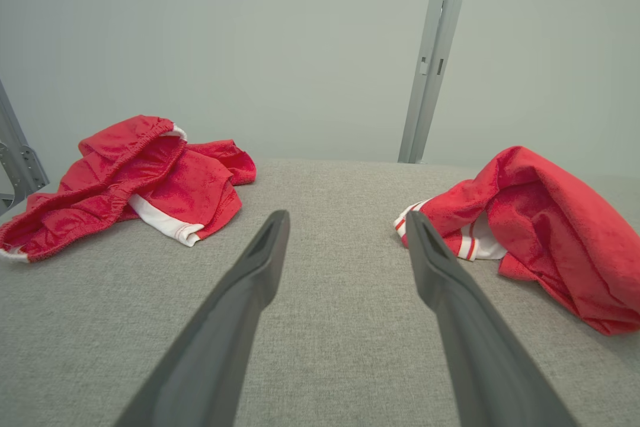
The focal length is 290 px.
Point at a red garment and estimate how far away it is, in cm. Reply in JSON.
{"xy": [577, 249], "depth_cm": 21.3}
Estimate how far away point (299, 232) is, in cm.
28.5
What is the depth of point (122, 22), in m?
0.522
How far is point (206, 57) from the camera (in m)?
0.555
